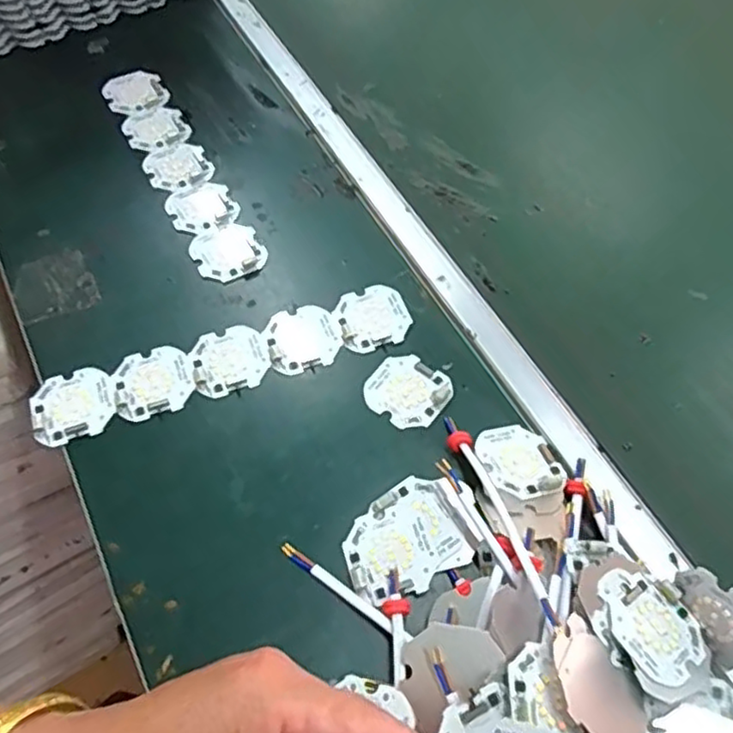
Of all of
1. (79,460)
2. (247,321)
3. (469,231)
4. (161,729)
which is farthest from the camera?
(469,231)

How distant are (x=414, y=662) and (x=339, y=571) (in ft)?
0.199

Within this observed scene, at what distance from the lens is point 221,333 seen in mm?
436

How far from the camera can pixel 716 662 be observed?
0.334 meters

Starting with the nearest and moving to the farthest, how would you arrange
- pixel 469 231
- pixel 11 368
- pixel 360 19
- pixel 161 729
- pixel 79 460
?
pixel 161 729
pixel 79 460
pixel 469 231
pixel 11 368
pixel 360 19

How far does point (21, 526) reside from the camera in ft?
2.435

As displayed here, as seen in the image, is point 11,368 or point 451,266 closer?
point 451,266

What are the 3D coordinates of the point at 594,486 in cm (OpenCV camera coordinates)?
(12.7, 6.7, 37.9)

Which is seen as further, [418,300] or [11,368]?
[11,368]

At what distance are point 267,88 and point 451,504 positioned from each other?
1.260 feet

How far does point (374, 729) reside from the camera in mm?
217

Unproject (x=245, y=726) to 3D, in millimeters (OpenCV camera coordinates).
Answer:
(-37, 111, 209)

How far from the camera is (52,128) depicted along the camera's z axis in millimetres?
540

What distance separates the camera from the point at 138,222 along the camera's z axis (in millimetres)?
481

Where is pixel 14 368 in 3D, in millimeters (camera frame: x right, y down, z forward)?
(-287, 2, 553)

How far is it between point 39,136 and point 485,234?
0.357 m

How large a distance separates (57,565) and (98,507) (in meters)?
0.546

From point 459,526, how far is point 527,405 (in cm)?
9.3

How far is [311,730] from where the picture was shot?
21.3cm

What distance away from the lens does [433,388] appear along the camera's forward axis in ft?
1.373

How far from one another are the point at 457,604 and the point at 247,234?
0.284m

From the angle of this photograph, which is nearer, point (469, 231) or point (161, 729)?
point (161, 729)

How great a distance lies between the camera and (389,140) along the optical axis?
544 mm
